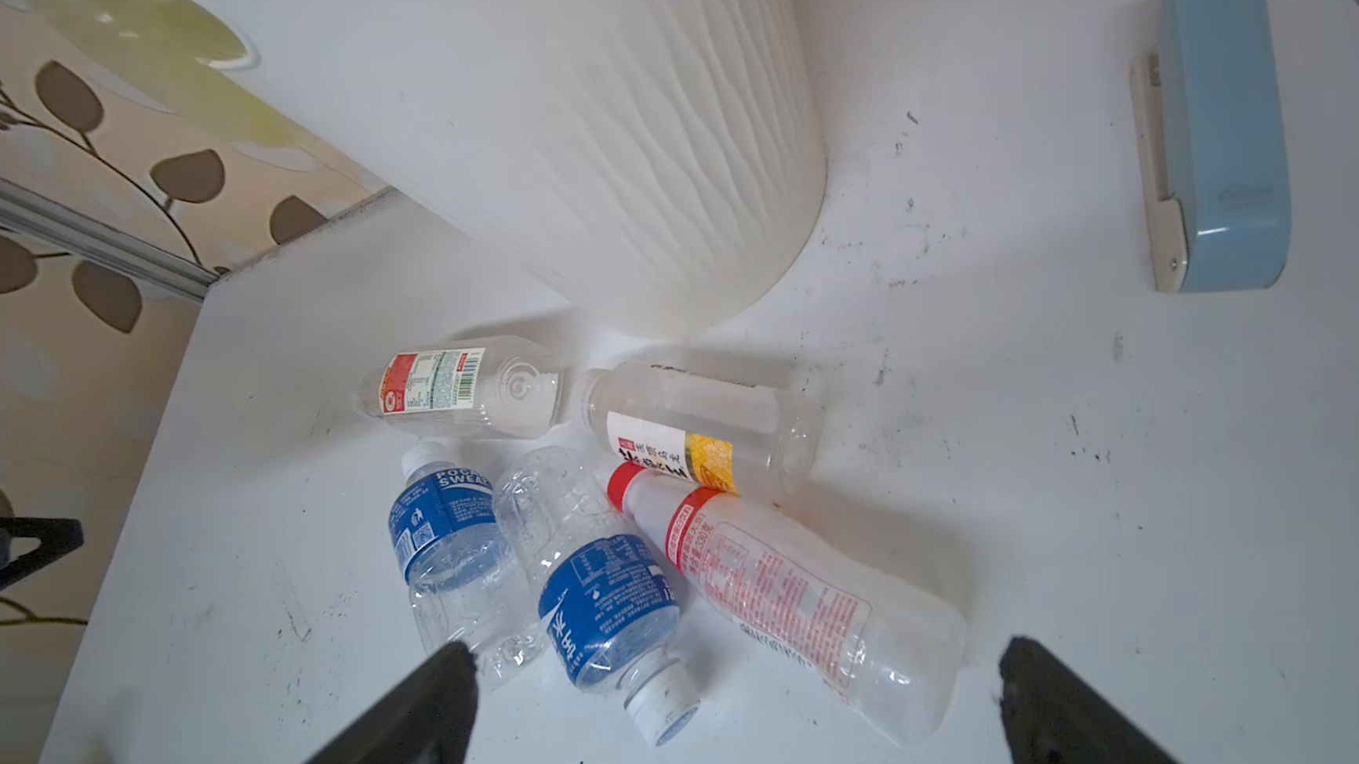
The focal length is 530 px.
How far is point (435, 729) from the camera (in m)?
0.08
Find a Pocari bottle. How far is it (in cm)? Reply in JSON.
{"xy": [457, 559], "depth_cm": 31.4}
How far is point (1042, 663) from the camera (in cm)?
8.5
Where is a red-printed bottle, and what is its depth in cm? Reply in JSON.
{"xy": [823, 608], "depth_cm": 22.0}
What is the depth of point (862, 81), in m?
0.39
